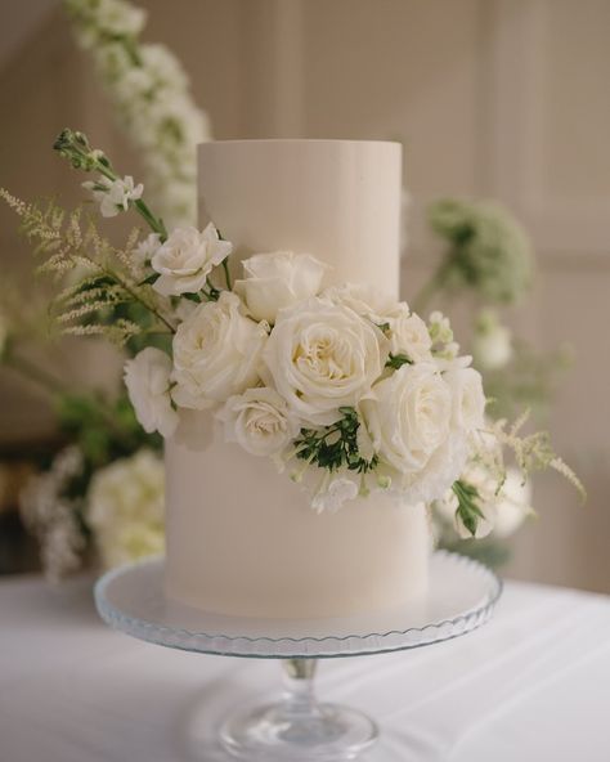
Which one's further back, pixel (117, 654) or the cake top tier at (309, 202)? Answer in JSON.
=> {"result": "pixel (117, 654)"}
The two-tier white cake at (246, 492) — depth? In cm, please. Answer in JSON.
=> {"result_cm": 136}
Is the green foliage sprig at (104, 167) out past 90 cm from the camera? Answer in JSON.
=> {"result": true}
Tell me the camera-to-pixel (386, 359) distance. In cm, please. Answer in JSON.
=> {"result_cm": 130}
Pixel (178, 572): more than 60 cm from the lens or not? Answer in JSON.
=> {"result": true}
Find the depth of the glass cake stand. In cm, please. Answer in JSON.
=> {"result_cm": 129}
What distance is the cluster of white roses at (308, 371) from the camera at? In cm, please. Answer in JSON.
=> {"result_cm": 127}
